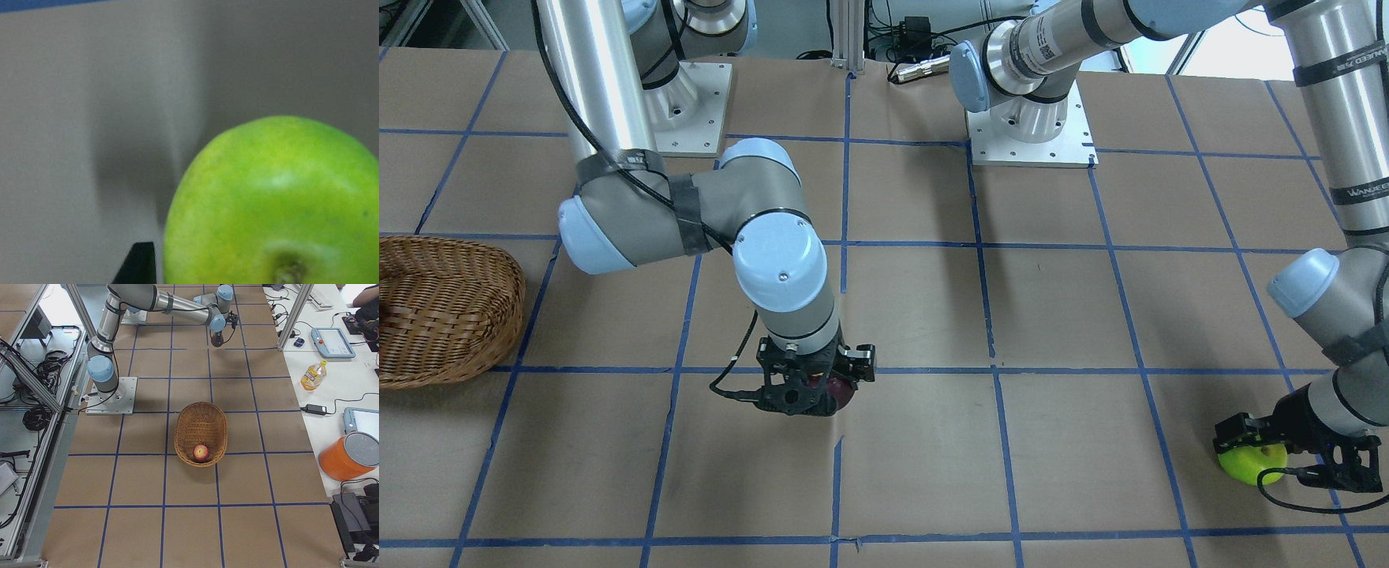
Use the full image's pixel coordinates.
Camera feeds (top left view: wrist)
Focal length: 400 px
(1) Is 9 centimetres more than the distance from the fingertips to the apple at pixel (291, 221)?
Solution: yep
